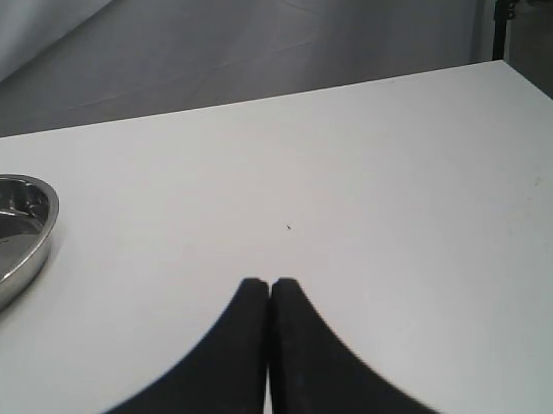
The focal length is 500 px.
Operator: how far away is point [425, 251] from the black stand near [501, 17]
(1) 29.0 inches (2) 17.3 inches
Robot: 1
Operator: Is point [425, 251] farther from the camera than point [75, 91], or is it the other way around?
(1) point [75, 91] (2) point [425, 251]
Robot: 1
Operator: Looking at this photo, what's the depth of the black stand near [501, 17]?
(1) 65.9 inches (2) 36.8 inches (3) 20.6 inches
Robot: 2
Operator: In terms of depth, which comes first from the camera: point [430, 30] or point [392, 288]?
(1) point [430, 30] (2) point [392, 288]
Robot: 2
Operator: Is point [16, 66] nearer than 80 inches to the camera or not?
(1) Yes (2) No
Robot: 1
